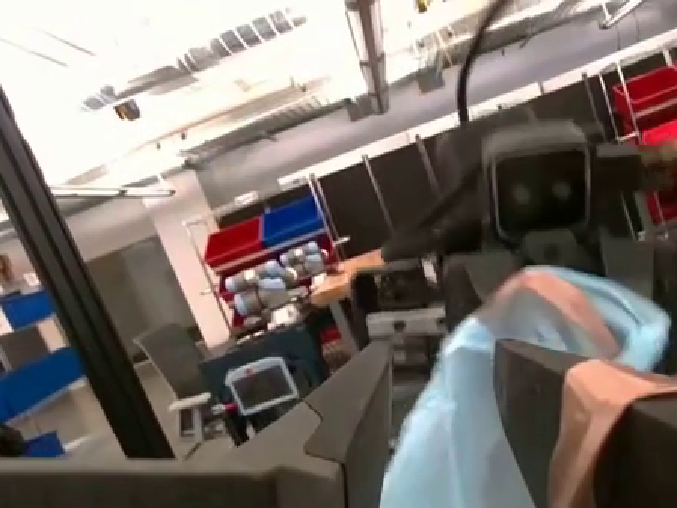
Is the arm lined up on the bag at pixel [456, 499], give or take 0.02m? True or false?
False

